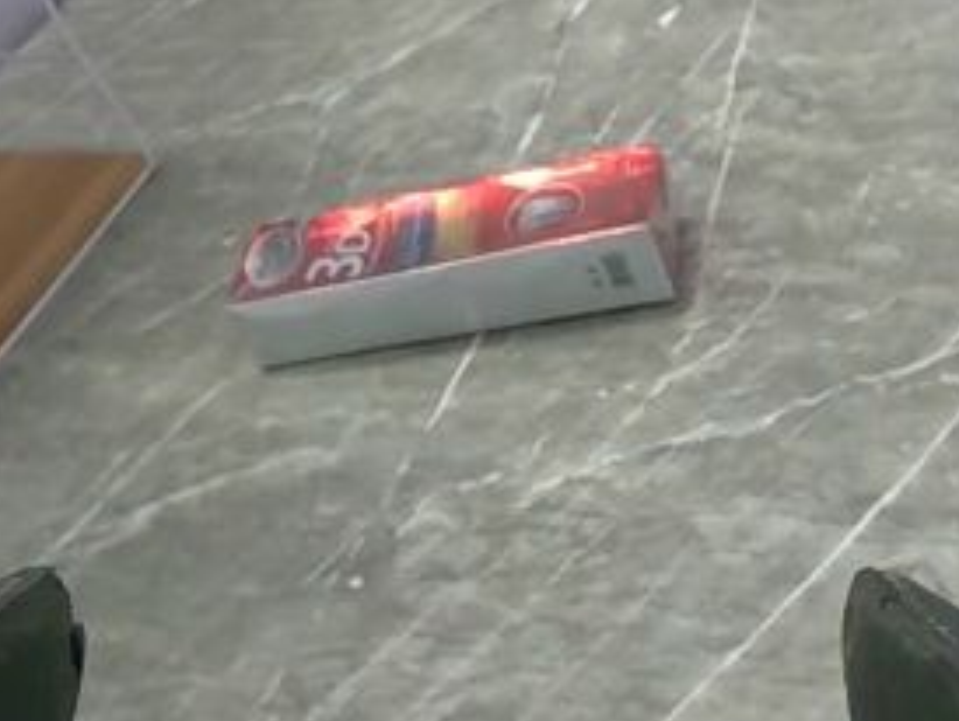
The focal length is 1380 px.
Estimate depth: the red printed cardboard box. Answer in m.
0.552 m.
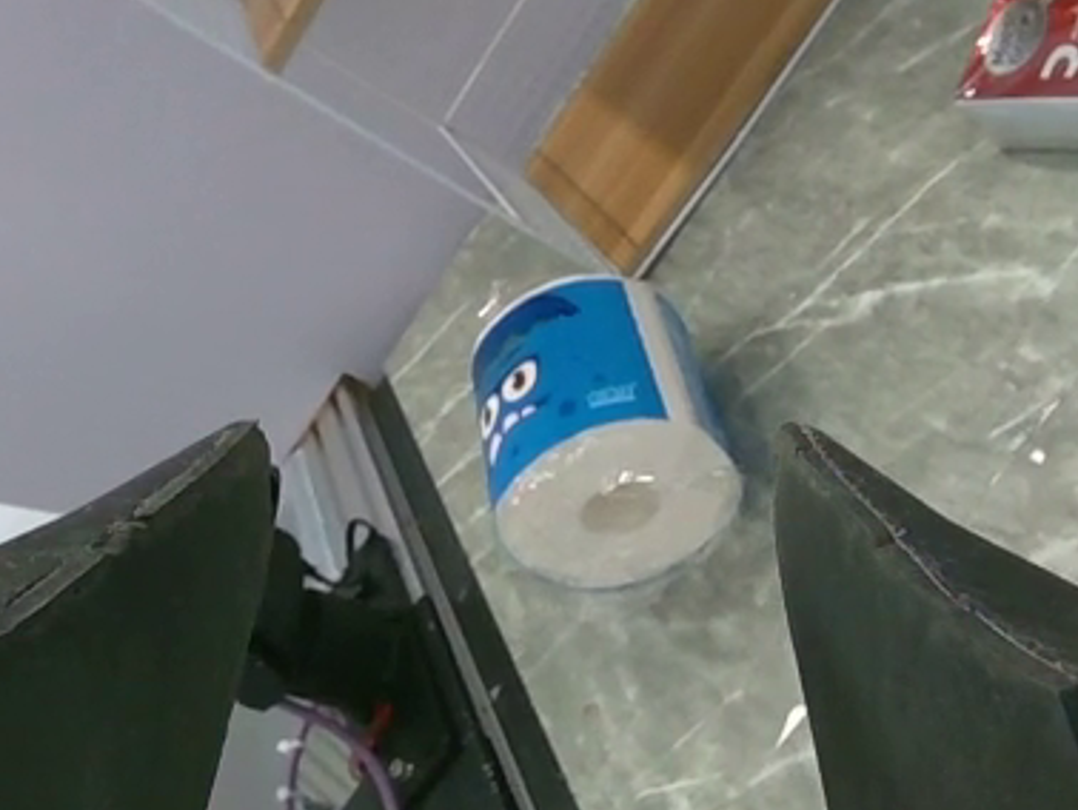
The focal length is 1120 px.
Estimate depth: the roll at <608, 466>. Answer in m.
0.465 m.
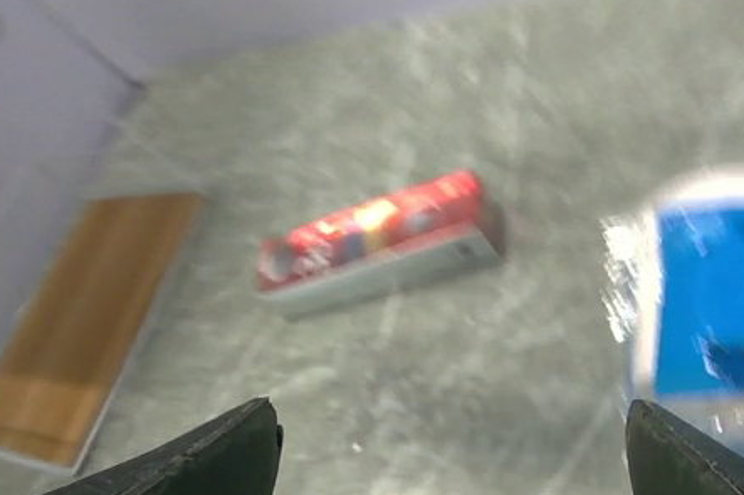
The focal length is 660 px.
Estimate depth: the red box. Answer in m.
0.478 m.
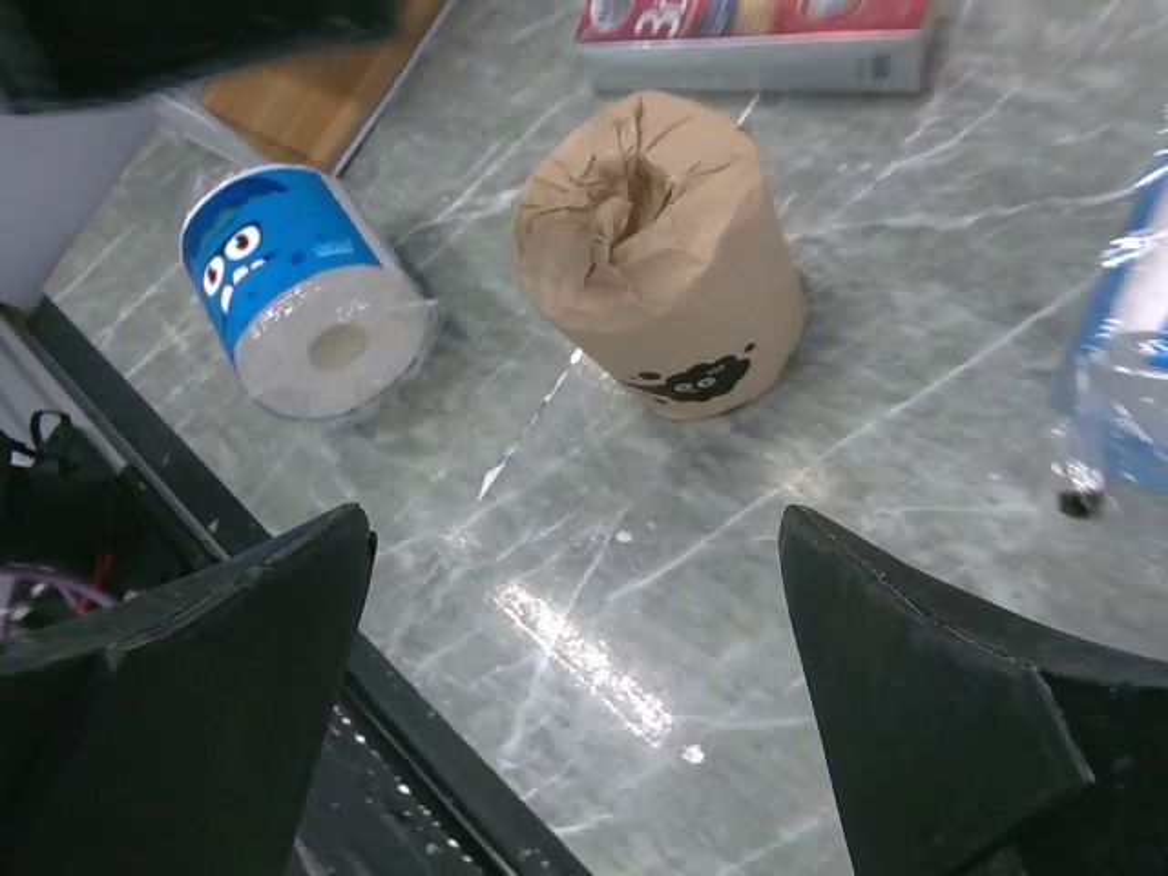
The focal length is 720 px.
Estimate depth: the kraft-brown paper towel roll. Answer in m.
0.264 m.
